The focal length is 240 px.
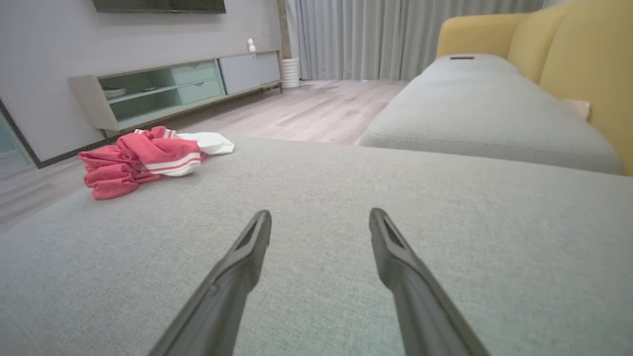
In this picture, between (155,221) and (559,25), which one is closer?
(155,221)

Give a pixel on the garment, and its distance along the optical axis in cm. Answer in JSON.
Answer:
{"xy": [149, 158], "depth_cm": 36.6}

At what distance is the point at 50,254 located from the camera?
277 mm

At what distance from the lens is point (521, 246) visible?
0.673 feet

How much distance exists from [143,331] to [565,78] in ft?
4.600

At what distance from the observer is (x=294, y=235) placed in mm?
245

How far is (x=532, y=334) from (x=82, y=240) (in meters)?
0.450

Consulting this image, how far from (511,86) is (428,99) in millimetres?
391

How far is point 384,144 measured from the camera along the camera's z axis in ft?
2.045

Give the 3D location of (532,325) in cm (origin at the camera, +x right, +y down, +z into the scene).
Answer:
(14.3, 8.4, 15.4)

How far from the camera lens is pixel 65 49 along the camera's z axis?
1556 millimetres

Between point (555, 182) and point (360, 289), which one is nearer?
point (360, 289)

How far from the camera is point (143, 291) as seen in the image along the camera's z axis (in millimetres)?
218

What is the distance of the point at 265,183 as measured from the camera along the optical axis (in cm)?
34.1

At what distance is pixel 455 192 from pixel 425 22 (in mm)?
3715

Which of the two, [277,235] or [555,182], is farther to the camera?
[555,182]

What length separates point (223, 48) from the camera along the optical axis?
2658 millimetres

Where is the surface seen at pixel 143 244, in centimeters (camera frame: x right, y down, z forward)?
(-19.1, 5.2, 26.5)
